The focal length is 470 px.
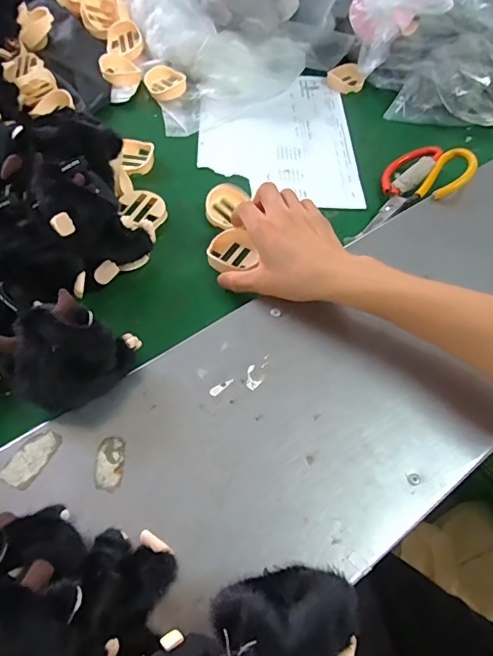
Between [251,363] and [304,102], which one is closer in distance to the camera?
[251,363]

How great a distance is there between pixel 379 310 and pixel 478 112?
0.463m

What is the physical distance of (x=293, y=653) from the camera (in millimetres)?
208

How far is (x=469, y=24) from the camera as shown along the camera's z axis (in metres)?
0.637

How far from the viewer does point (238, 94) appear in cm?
66.3

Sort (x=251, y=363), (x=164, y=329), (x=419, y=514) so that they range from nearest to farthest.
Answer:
(x=419, y=514), (x=251, y=363), (x=164, y=329)

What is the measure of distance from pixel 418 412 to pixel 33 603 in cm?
31.8

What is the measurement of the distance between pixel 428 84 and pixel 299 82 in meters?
0.186

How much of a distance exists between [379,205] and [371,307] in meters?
0.221

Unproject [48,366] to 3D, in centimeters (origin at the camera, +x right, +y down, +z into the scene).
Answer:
(-15.3, 3.0, 36.0)

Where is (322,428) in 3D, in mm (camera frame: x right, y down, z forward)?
(64, 85, 394)

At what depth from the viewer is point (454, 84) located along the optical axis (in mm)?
649

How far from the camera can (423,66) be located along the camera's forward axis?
25.81 inches

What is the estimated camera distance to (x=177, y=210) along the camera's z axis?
0.551m

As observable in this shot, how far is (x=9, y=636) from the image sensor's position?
0.247 meters

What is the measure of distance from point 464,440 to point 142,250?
13.74 inches

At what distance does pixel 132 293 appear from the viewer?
49.0 cm

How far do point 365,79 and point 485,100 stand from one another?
0.175 metres

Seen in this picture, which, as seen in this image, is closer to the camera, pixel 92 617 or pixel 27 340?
pixel 92 617

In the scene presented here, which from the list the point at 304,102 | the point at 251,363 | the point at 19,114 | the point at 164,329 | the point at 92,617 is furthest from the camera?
the point at 304,102

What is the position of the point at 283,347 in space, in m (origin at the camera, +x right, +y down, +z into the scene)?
(0.034, 0.018, 0.434)

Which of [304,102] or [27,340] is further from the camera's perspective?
[304,102]

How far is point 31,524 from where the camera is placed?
306 millimetres
